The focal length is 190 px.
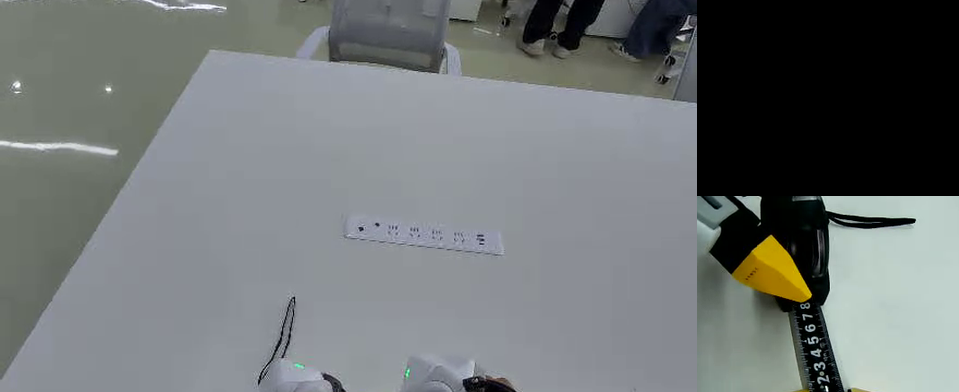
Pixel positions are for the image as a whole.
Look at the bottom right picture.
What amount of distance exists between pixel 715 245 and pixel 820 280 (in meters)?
0.075

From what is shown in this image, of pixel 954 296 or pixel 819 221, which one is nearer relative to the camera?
pixel 819 221

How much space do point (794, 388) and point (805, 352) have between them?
29mm

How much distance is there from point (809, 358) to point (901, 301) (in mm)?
100

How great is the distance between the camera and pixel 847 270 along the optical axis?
0.183 m

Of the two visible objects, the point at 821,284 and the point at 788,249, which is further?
the point at 821,284

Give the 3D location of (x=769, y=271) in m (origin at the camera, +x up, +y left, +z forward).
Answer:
(0.012, 0.031, 0.096)

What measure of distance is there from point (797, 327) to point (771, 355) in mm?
30

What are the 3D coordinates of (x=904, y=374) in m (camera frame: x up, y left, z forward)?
(-0.063, -0.060, 0.131)

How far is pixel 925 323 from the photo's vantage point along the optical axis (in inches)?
6.17

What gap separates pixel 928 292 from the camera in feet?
0.579

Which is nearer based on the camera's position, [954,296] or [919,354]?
[919,354]

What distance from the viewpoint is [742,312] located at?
6.01 inches

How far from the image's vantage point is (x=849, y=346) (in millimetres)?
142

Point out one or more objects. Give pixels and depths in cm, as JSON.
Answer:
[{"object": "case", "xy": [806, 241], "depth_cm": 11.2}]

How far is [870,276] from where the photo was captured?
0.596 ft

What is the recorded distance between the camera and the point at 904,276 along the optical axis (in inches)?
7.28

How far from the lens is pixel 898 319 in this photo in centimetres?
15.8
